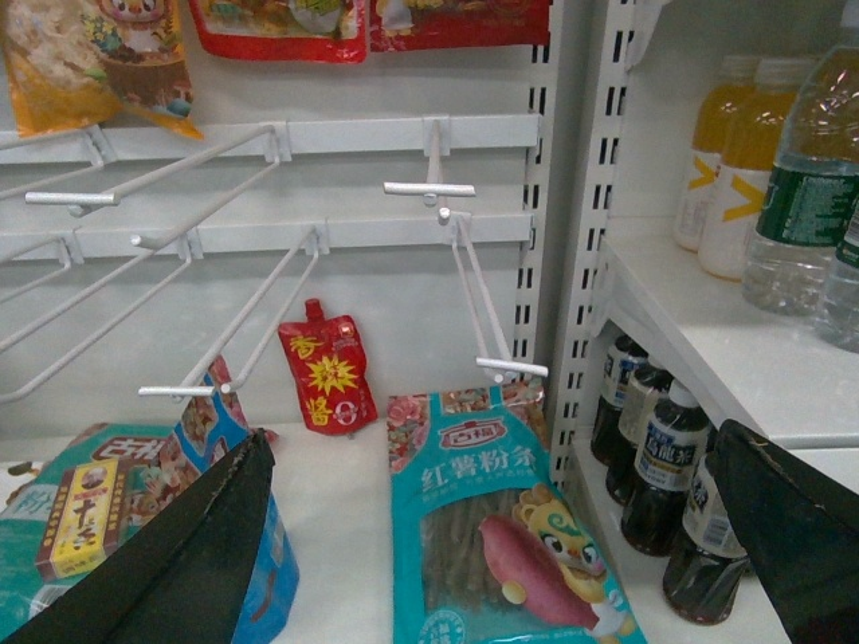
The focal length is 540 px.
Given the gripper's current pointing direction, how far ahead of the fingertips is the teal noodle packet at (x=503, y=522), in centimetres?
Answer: 26.2 cm.
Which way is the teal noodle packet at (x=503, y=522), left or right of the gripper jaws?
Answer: Right.
